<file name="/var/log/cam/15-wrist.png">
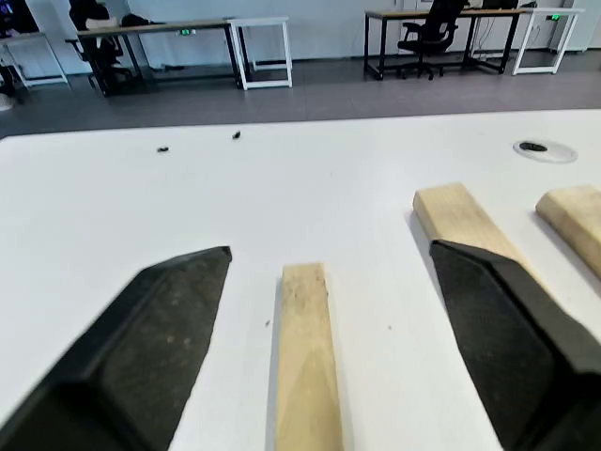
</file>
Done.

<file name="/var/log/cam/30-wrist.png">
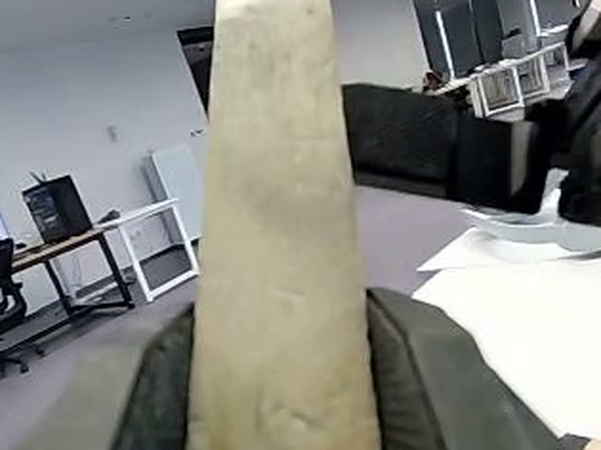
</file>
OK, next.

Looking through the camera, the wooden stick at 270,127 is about 10.9 centimeters away.
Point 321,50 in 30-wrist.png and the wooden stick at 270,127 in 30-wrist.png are 2.3 centimeters apart.
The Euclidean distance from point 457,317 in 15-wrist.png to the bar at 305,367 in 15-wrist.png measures 8.3 centimeters.
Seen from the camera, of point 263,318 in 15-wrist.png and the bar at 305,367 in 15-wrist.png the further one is point 263,318 in 15-wrist.png.
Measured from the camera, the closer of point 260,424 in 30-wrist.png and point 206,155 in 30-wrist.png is point 260,424 in 30-wrist.png.
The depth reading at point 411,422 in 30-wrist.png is 6.6 centimeters.
